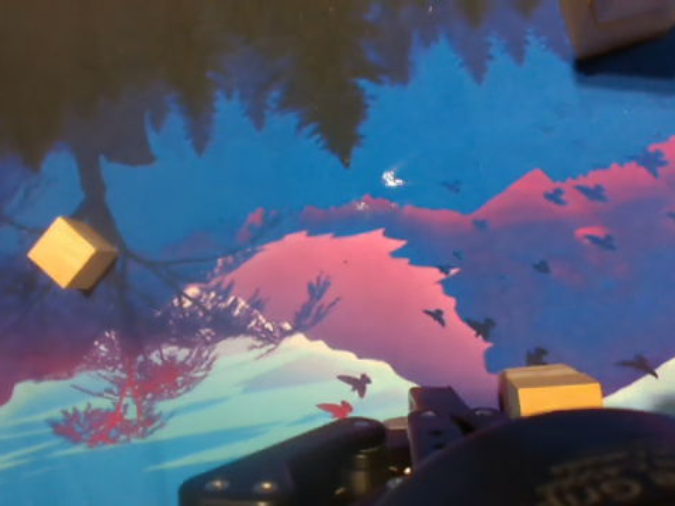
- The block at pixel (72,253) is how far from the camera?
- 36.5 centimeters.
- Width across the block at pixel (72,253), please.
- 4.1 centimeters.
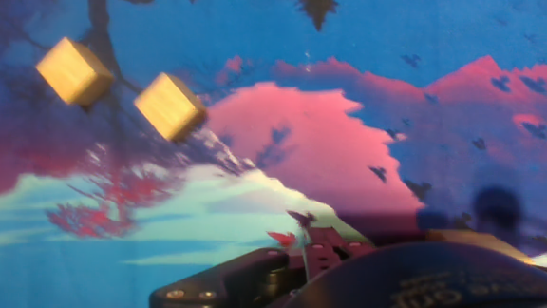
- The block at pixel (70,68) is how far from the camera?
- 28.6 centimeters.
